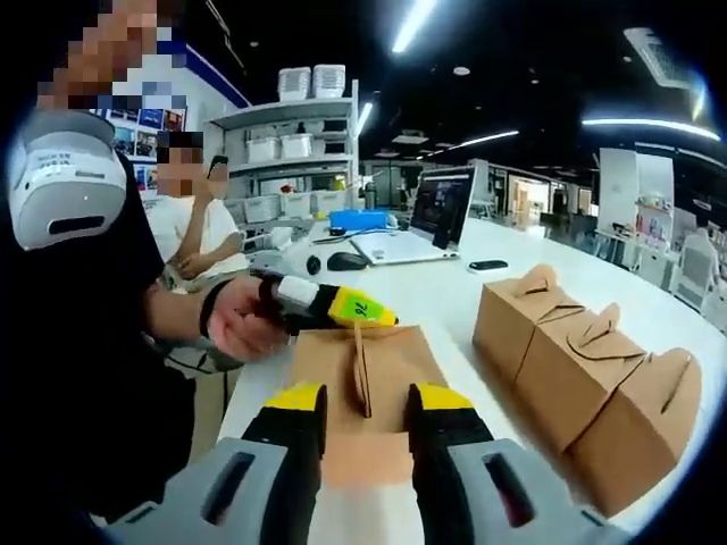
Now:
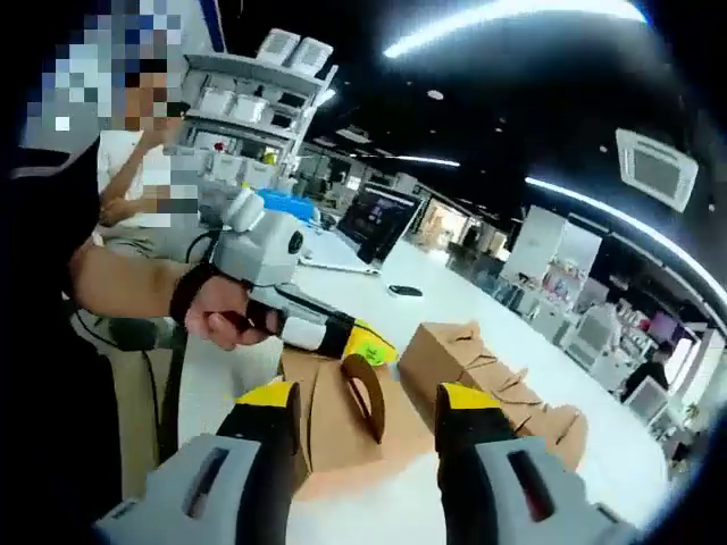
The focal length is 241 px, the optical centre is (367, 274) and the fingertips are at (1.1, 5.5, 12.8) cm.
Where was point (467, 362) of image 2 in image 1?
[539, 316]
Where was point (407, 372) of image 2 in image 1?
[481, 345]
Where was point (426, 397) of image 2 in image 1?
[501, 371]
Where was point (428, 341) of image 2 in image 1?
[493, 301]
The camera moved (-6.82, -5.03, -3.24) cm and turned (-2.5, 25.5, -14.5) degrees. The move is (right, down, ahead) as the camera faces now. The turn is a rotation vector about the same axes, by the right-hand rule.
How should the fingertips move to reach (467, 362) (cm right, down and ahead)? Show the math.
Same point in image 1: (539, 316)
Lens distortion: too large to triangulate
Depth ≈ 25.8 cm
Right of the camera ≈ 12.1 cm
Down from the camera ≈ 10.7 cm
Offset = (right, down, depth) − fingertips = (12.1, 10.7, 25.8) − (1.1, 5.5, 12.8) = (11.0, 5.2, 13.0) cm
Between the fingers? no
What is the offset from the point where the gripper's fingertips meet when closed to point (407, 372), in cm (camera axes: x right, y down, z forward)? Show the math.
Same point in image 1: (481, 345)
Lens distortion: too large to triangulate
Depth ≈ 32.5 cm
Right of the camera ≈ 5.8 cm
Down from the camera ≈ 14.3 cm
Offset = (right, down, depth) − fingertips = (5.8, 14.3, 32.5) − (1.1, 5.5, 12.8) = (4.7, 8.8, 19.7) cm
Between the fingers? no
